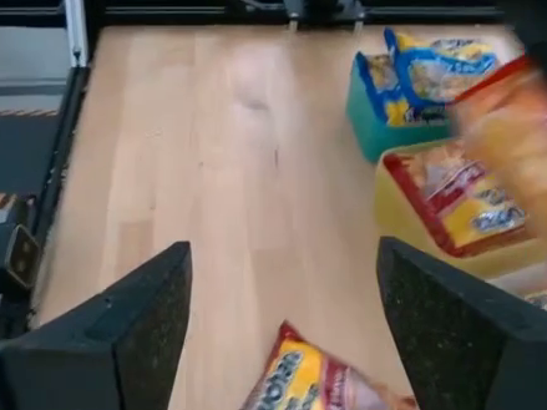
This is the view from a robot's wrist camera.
**Question:** Lateral shift needed to align the end effector with the yellow tray at 501,261? A rough figure will do. Use a full sentence.
**Answer:** The TCP must translate sideways to align with the yellow tray at 501,261, by 200 mm right.

**Question:** What advance is still needed to bring the fingertips level with the yellow tray at 501,261? A rough figure will do. Use a full sentence.
**Answer:** The axial distance from the jaws to the yellow tray at 501,261 is 195 mm.

**Question:** Where's the blue-yellow packet at 442,65 relative to you, gripper frame, all three ways? A rough figure will do. Use a full sentence.
**Answer:** The end effector reaches the blue-yellow packet at 442,65 with its fingertips after moving 195 mm right, 35 mm up and 344 mm forward.

